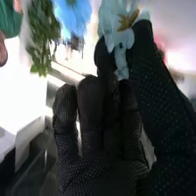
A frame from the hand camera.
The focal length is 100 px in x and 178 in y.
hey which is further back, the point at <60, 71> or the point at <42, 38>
The point at <60, 71>.

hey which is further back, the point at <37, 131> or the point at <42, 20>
The point at <37, 131>.

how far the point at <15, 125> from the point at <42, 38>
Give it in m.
1.46 m.

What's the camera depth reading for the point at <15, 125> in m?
2.55 m.

